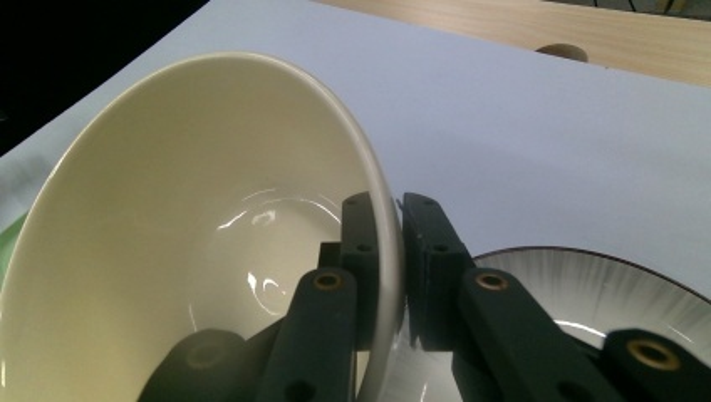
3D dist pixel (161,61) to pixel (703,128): 0.591 metres
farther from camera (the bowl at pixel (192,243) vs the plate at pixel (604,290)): the plate
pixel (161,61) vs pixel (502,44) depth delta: 0.184 metres
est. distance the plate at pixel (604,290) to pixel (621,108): 0.148 metres
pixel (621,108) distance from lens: 0.259 metres
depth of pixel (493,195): 0.250 metres
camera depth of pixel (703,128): 0.234 metres
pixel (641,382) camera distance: 0.047 metres
